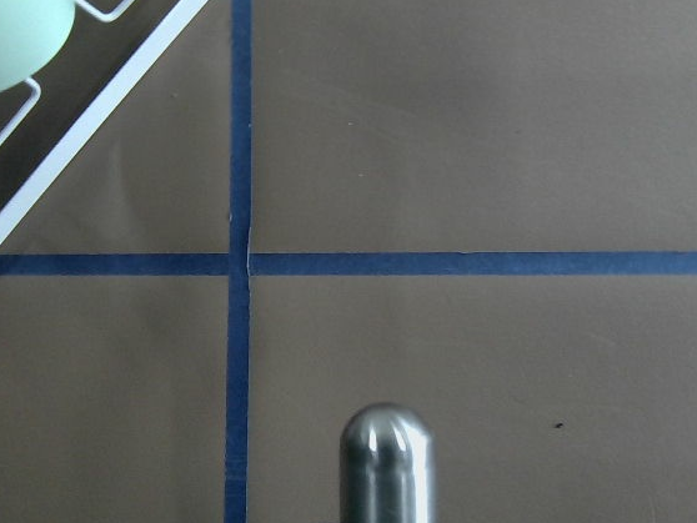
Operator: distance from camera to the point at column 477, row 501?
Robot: The depth is 242 mm.
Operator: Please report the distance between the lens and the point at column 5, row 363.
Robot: The depth is 265 mm.
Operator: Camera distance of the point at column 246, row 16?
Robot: Maybe 267 mm.
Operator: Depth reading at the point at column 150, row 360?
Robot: 259 mm, roughly.
